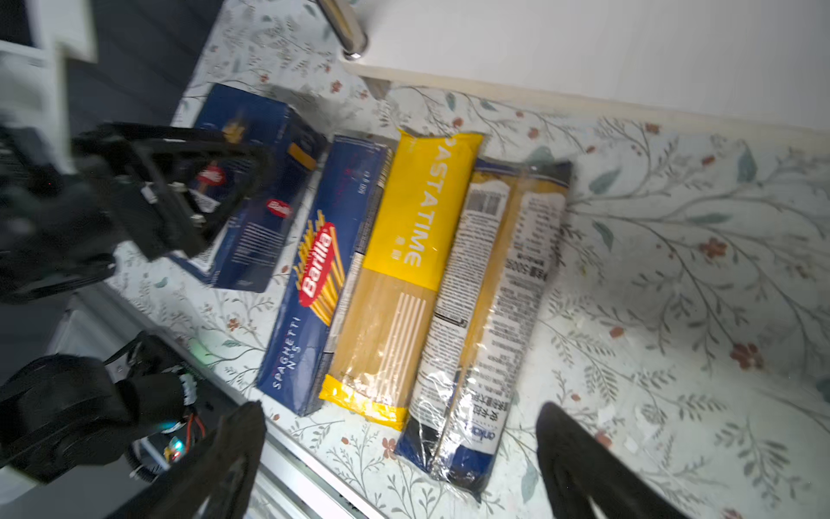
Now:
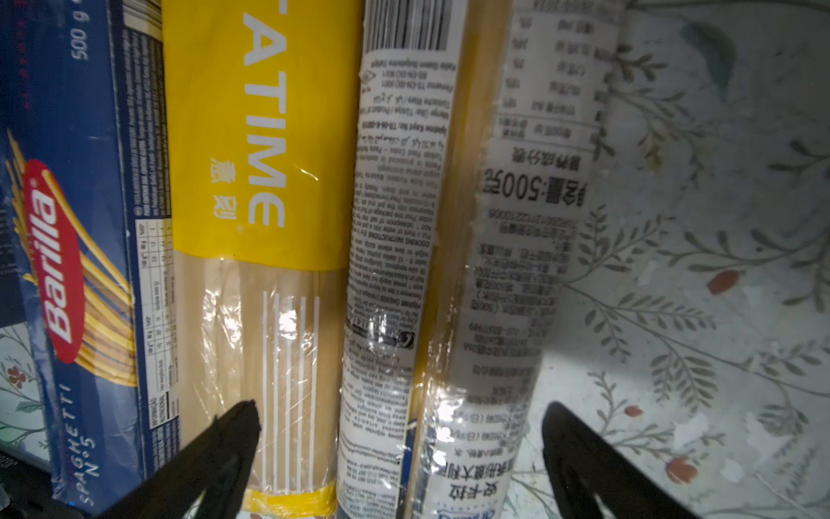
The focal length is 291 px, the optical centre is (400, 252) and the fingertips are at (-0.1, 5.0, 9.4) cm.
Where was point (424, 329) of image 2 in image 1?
[472, 321]
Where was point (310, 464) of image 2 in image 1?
[398, 394]
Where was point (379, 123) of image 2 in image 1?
[466, 234]
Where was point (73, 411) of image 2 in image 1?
[295, 332]
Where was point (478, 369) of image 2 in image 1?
[494, 342]
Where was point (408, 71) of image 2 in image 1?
[481, 219]
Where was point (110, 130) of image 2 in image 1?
[360, 217]
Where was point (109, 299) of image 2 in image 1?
[335, 282]
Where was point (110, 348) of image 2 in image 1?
[327, 304]
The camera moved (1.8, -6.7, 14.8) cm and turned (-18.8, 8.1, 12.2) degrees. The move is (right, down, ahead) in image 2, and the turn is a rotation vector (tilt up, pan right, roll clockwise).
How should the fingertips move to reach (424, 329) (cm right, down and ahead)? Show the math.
Match in image 1: (472, 321)
Lens distortion: small
Corrected for the turn = (472, 321) rotated by (18.8, -8.1, -12.2) degrees = (431, 212)
Parallax in y = 212 - 329 = -117 px
Pixels from centre = 212 - 252 = -40 px
Depth = (focal length * move down - pixels from centre * move ahead) / parallax = (291 * (-6.7) - (-40) * 14.8) / (-117) = (-1949.7 - (-592)) / (-117) = -1357.7 / (-117) = 11.6 cm
Right of the camera: about 1.0 cm
Down from the camera: about 2.9 cm
From the fingertips = (right, down, depth) - fingertips = (1.0, 2.9, 11.6) - (-0.1, 5.0, 9.4) = (1.1, -2.1, 2.2) cm
Between the fingers? no
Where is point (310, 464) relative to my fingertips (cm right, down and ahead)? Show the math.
Match in image 1: (398, 394)
Lens distortion: small
Corrected for the turn = (398, 394) rotated by (18.8, -8.1, -12.2) degrees = (377, 291)
Parallax in y = 291 - 464 = -173 px
Pixels from centre = 291 - 252 = 39 px
Depth = (focal length * move down - pixels from centre * move ahead) / parallax = (291 * (-6.7) - 39 * 14.8) / (-173) = (-1949.7 - 577.2) / (-173) = -2526.9 / (-173) = 14.6 cm
Right of the camera: about -4.5 cm
Down from the camera: about 10.0 cm
From the fingertips = (right, down, depth) - fingertips = (-4.5, 10.0, 14.6) - (-0.1, 5.0, 9.4) = (-4.4, 5.0, 5.2) cm
Between the fingers? no
